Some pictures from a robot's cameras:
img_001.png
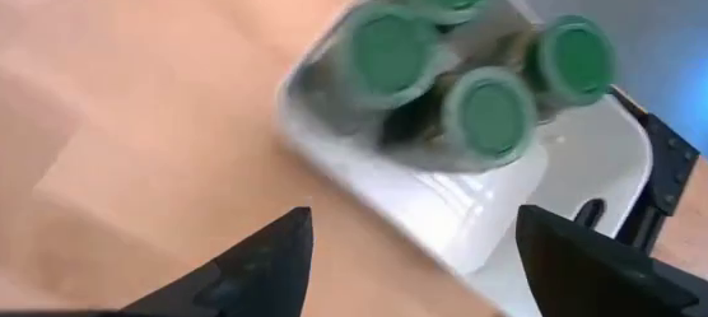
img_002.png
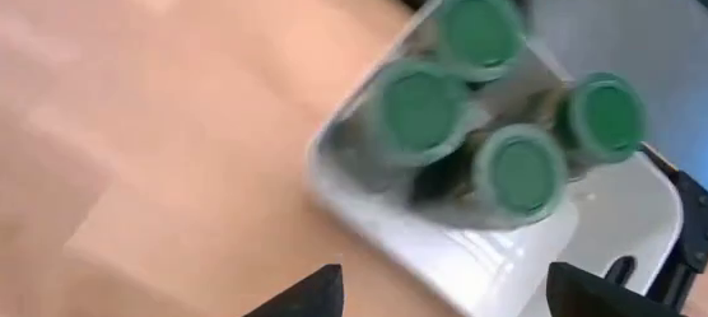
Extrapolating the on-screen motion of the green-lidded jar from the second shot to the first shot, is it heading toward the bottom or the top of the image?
the top
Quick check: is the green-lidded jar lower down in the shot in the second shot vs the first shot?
yes
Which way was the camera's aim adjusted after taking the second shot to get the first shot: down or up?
down
